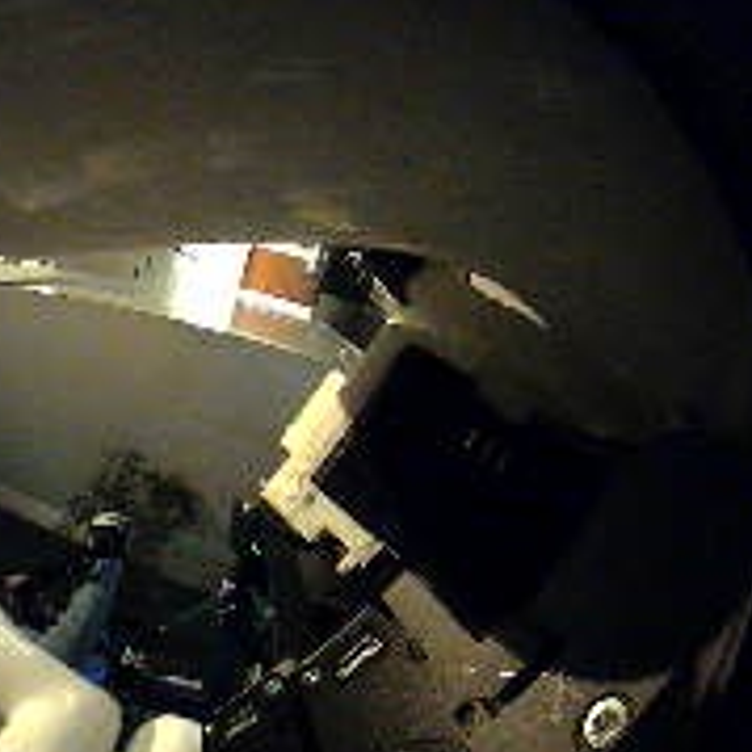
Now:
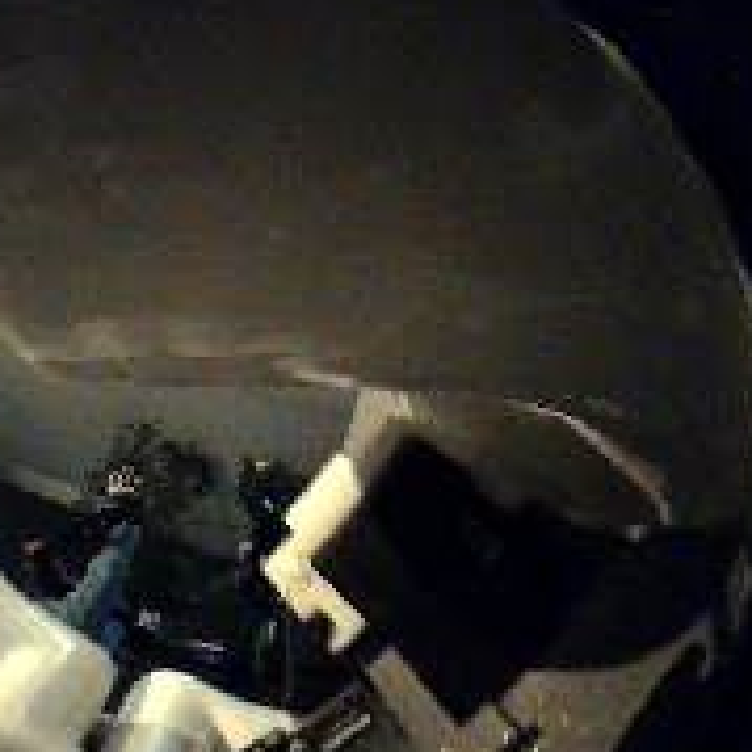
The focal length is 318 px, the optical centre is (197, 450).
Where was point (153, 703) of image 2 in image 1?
[160, 747]
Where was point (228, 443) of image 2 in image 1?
[210, 476]
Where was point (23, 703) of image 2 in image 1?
[41, 745]
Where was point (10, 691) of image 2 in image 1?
[28, 732]
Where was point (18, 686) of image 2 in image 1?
[35, 728]
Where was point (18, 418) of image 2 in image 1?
[3, 434]
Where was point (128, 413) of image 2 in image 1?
[113, 443]
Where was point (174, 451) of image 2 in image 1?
[157, 482]
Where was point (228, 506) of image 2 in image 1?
[211, 541]
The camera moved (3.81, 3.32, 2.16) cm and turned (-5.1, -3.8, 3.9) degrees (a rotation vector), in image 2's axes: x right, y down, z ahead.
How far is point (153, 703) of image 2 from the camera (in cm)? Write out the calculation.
Match in image 1: (160, 747)
Lens distortion: too large to triangulate
Estimated depth ≈ 23.4 cm
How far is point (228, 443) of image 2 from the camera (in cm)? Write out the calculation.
Match in image 1: (210, 476)
Lens distortion: small
Corrected for the turn = (210, 476) rotated by (5.1, 3.8, -3.9) degrees = (232, 446)
Parallax in x = 232 - 228 = 4 px, too small to triangulate
Estimated depth ≈ 203.4 cm
